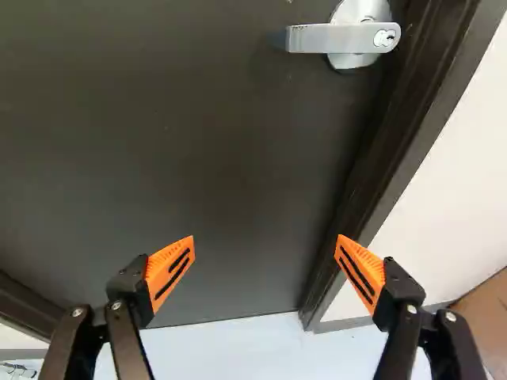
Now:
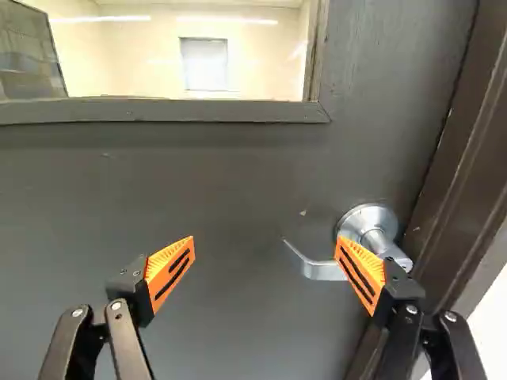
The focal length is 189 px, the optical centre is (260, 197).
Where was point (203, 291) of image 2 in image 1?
[189, 117]
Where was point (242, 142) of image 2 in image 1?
out of view
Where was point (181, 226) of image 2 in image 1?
[153, 12]
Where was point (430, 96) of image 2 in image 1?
out of view
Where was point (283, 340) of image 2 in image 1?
[271, 186]
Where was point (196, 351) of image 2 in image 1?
[191, 197]
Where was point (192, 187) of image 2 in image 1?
out of view
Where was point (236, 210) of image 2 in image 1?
out of view
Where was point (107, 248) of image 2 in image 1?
[79, 50]
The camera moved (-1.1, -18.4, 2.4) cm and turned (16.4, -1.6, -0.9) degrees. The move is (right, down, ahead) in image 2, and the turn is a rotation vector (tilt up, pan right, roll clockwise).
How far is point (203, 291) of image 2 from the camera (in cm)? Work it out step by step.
In image 1: (189, 117)
Lens distortion: small
Corrected for the turn = (189, 117) rotated by (-16.4, 1.6, 0.9) degrees = (201, 175)
Shift in y = 175 − 291 = -116 px
Pixels from centre = 175 − 197 = -22 px
Depth = (focal length × move down − pixels from centre × move ahead) / shift = (189 × (-18.4) − (-22) × 2.4) / (-116) = (-3477.6 − (-52.8)) / (-116) = -3424.8 / (-116) = 29.5 cm
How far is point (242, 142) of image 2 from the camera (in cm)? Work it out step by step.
In image 1: out of view, so can't triangulate
Depth ≈ 20.7 cm
